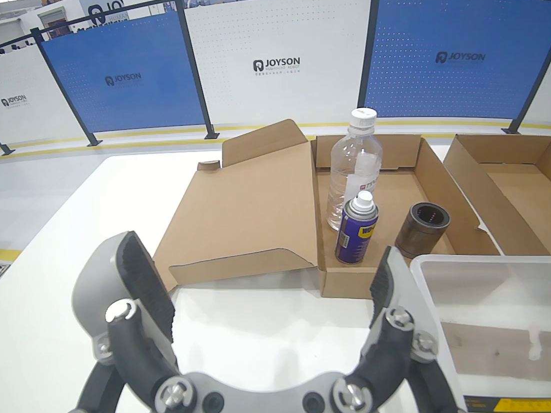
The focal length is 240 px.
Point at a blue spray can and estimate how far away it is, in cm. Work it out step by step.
Location: (360, 214)
Edge pixels: (340, 223), (373, 230)
Apparent size = √((373 − 340)² + (230 − 223)²) = 34 px
True size ≈ 4.1 cm
Distance = focal length × true size ÷ apparent size = 240 × 4.1 ÷ 34 = 28.9 cm
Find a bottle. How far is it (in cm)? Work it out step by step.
Location: (355, 157)
Edge pixels: (331, 167), (379, 170)
Apparent size = √((379 − 331)² + (170 − 167)²) = 48 px
True size ≈ 6.2 cm
Distance = focal length × true size ÷ apparent size = 240 × 6.2 ÷ 48 = 31.0 cm
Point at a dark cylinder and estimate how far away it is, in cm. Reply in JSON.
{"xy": [411, 238], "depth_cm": 32.9}
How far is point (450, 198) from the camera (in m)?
0.367
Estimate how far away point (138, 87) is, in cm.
231.7
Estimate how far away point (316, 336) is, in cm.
29.6
